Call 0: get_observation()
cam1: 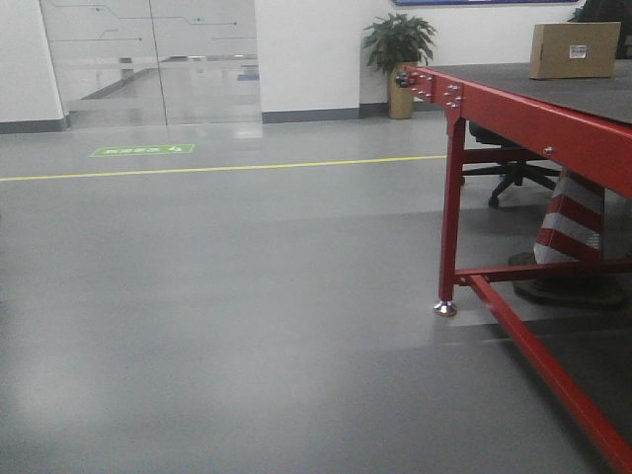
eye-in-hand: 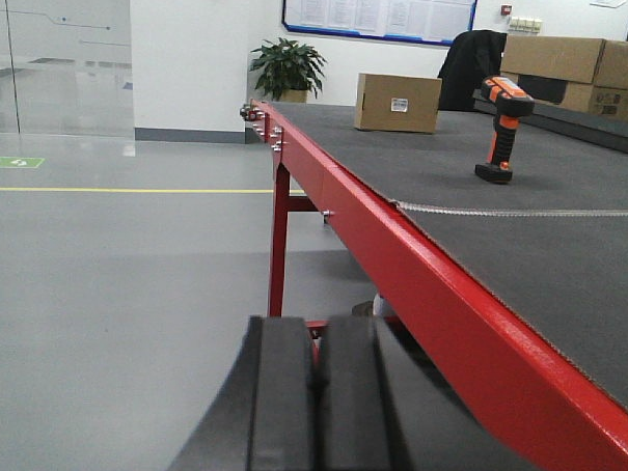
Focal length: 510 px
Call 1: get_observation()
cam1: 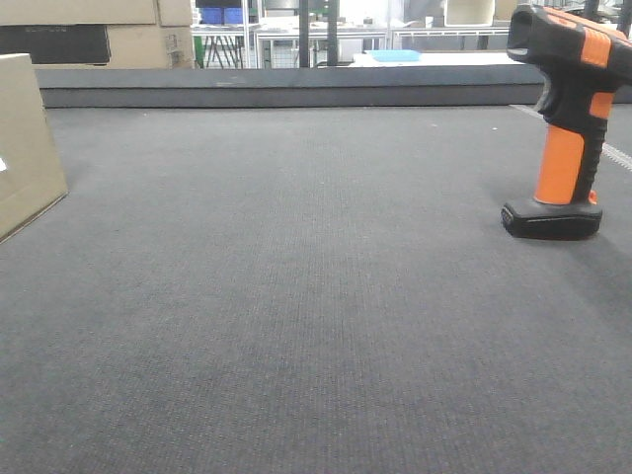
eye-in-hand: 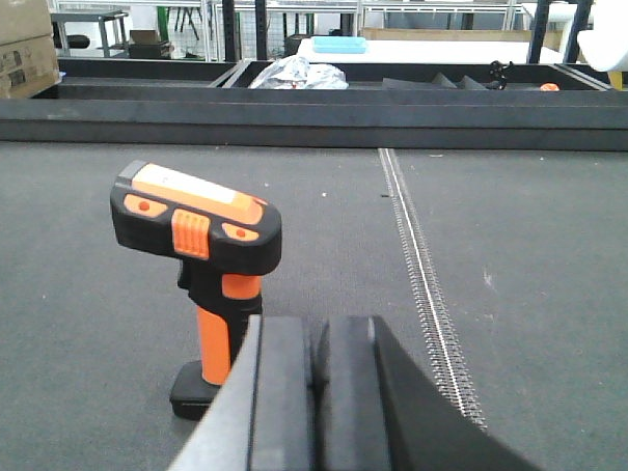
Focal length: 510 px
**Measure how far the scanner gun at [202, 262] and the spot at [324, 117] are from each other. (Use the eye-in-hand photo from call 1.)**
26 in.

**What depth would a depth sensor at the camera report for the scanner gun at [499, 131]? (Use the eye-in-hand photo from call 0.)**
38 in.

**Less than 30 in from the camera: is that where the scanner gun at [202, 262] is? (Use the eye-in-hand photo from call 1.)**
Yes.

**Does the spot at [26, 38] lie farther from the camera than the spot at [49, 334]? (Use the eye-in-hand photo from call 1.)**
Yes.

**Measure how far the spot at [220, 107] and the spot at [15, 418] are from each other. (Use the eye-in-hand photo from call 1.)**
26 in.

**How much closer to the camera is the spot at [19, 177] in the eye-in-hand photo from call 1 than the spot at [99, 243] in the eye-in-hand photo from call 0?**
61 in.

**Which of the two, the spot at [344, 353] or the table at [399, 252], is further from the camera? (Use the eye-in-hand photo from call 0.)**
The table at [399, 252].

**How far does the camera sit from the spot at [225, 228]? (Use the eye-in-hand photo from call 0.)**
105 in.

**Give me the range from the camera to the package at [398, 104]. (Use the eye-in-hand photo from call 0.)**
43 in.

